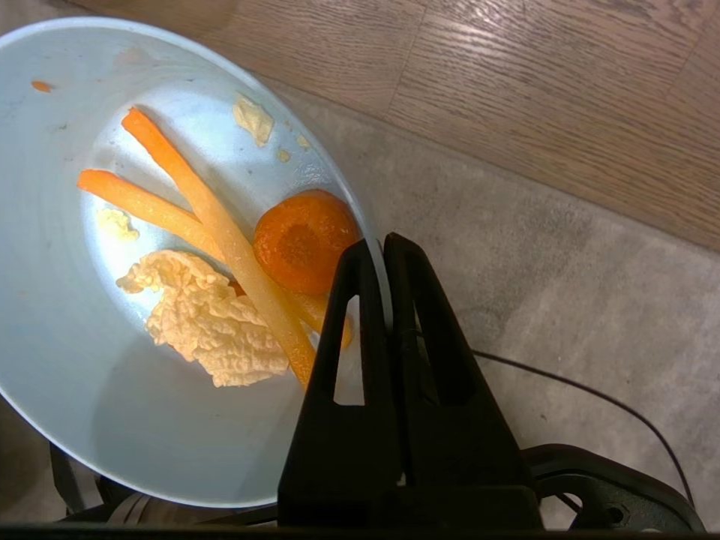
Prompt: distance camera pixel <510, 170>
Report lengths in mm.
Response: 644 mm.

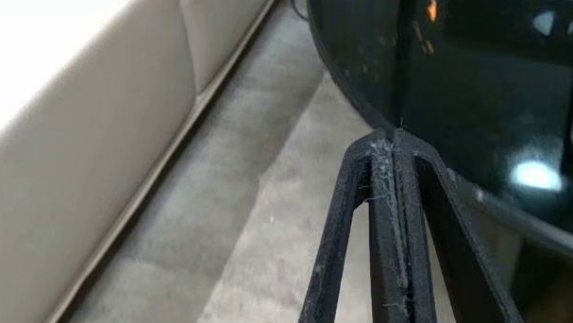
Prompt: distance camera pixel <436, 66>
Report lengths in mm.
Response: 631 mm.

